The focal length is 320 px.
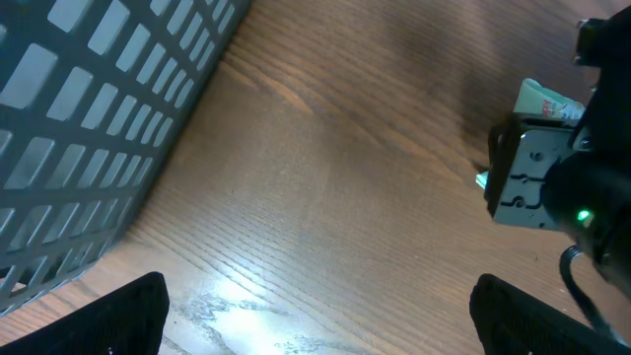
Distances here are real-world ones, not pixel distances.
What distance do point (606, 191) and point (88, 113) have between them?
263mm

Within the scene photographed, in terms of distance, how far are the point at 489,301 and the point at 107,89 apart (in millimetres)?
201

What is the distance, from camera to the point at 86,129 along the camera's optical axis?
0.172 metres

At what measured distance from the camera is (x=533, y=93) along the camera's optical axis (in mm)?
280

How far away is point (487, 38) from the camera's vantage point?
31.9 centimetres

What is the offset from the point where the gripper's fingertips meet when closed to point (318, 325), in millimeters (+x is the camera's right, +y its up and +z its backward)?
(2, -106, -206)

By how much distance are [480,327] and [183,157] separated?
0.288 m

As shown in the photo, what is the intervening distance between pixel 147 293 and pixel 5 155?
0.327 ft

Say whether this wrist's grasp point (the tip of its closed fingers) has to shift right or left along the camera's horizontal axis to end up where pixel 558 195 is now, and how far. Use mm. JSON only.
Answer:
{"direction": "right", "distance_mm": 137}

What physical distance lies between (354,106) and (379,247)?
139 millimetres

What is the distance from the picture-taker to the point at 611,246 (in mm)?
141

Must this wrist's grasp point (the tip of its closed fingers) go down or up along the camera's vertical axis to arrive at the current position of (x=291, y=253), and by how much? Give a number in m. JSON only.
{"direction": "down", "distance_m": 0.038}

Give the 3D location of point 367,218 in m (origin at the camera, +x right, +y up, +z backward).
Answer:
(0.047, -0.038, -0.308)

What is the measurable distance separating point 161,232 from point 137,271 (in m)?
0.043

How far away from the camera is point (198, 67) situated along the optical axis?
276mm

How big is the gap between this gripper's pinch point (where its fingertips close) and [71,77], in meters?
0.145

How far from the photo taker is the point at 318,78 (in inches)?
12.40

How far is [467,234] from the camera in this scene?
308 millimetres

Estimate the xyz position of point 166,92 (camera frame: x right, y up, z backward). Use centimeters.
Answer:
(-11.5, 6.5, -24.1)

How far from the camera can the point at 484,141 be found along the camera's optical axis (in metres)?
0.313

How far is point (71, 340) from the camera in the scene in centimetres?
6.2

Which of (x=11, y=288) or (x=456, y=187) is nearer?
(x=11, y=288)

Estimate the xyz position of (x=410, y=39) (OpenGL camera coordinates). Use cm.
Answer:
(9.2, 13.8, -31.8)

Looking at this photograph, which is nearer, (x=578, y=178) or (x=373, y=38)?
(x=578, y=178)
